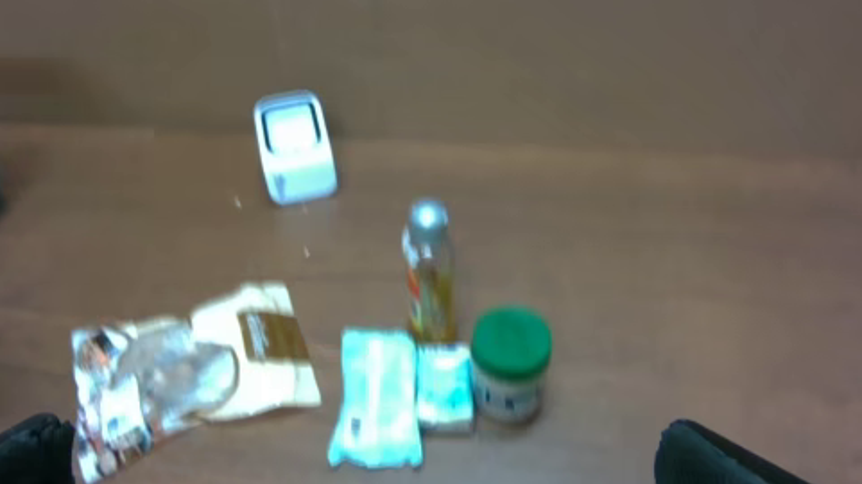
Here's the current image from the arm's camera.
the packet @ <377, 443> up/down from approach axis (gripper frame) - 297 millimetres down
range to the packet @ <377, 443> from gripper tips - 426 millimetres
